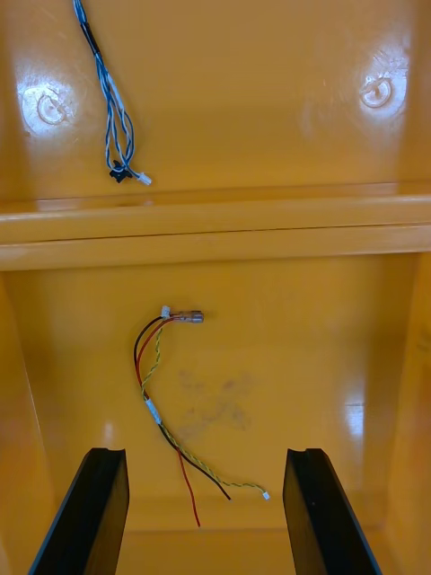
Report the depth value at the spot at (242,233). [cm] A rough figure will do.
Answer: About 18cm from the camera.
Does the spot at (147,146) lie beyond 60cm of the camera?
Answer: no
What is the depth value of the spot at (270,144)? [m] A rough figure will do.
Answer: 0.23m.
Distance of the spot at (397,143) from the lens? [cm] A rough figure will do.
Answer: That's 23cm.
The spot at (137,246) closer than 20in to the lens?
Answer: yes
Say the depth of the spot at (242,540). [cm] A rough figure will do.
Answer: The depth is 32cm.
